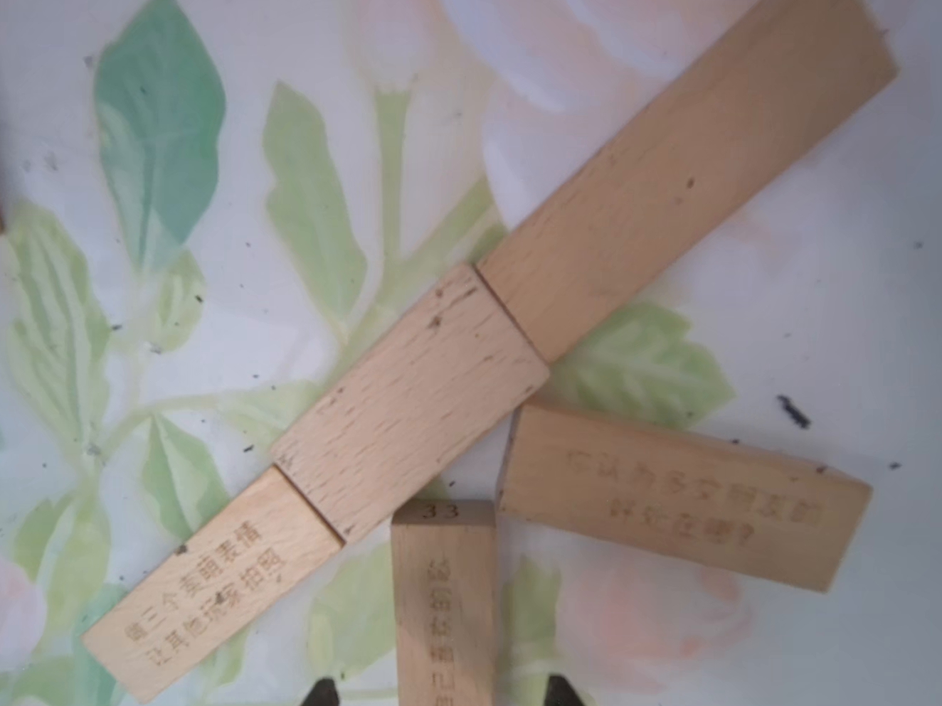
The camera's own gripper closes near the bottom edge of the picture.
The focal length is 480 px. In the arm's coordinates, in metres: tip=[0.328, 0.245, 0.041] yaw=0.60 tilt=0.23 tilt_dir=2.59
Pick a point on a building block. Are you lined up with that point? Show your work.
Building block: pixel (445, 555)
Where the gripper would land: (451, 615)
Offset right in the picture ≈ -0.002 m
Offset up in the picture ≈ 0.015 m
Picture right, in the arm's axes = (cos(yaw), sin(yaw)) = (cos(0.60), sin(0.60)) = (0.825, 0.565)
Picture up, in the arm's axes = (-sin(yaw), cos(yaw)) = (-0.565, 0.825)
Move = offset right × picture right + offset up × picture up = -0.002 × (0.825, 0.565) + 0.015 × (-0.565, 0.825) = (-0.010, 0.011) m
Goal = tip + move = (0.328, 0.245) + (-0.010, 0.011) = (0.318, 0.256) m
Distance to move = √((-0.010)² + 0.011²) = 0.015 m
Lined up (within 0.02 m)? 0.015 < 0.02, so yes
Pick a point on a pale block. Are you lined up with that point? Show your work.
Pale block: pixel (454, 365)
Where the gripper would land: (451, 615)
Offset right in the picture ≈ 0.000 m
Offset up in the picture ≈ 0.058 m
Picture right, in the arm's axes = (cos(yaw), sin(yaw)) = (cos(0.60), sin(0.60)) = (0.825, 0.565)
Picture up, in the arm's axes = (-sin(yaw), cos(yaw)) = (-0.565, 0.825)
Move = offset right × picture right + offset up × picture up = 0.000 × (0.825, 0.565) + 0.058 × (-0.565, 0.825) = (-0.033, 0.048) m
Goal = tip + move = (0.328, 0.245) + (-0.033, 0.048) = (0.295, 0.293) m
Distance to move = √((-0.033)² + 0.048²) = 0.058 m
Lined up (within 0.02 m)? 0.058 ≥ 0.02, so no
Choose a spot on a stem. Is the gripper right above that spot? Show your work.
Stem: pixel (198, 401)
Where the gripper would land: (451, 615)
Offset right in the picture ≈ -0.069 m
Offset up in the picture ≈ 0.046 m
Picture right, in the arm's axes = (cos(yaw), sin(yaw)) = (cos(0.60), sin(0.60)) = (0.825, 0.565)
Picture up, in the arm's axes = (-sin(yaw), cos(yaw)) = (-0.565, 0.825)
Move = offset right × picture right + offset up × picture up = -0.069 × (0.825, 0.565) + 0.046 × (-0.565, 0.825) = (-0.083, -0.001) m
Goal = tip + move = (0.328, 0.245) + (-0.083, -0.001) = (0.245, 0.244) m
Distance to move = √((-0.083)² + (-0.001)²) = 0.083 m
Lined up (within 0.02 m)? 0.083 ≥ 0.02, so no
